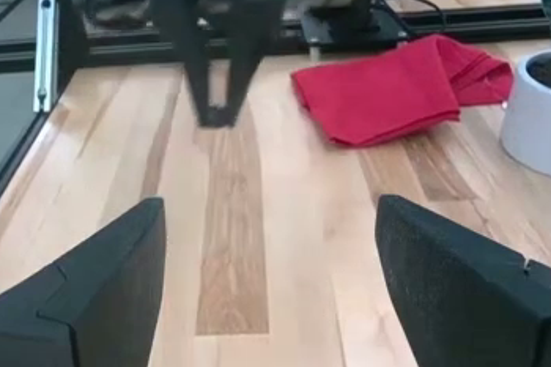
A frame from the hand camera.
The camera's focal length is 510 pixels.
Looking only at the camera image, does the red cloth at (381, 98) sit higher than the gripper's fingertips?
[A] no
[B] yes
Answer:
B
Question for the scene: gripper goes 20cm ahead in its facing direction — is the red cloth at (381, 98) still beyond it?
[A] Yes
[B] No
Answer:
A
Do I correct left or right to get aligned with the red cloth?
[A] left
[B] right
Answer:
B
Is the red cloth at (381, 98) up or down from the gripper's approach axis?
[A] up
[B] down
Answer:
B
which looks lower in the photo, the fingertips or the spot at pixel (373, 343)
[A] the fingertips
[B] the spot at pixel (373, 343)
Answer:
B
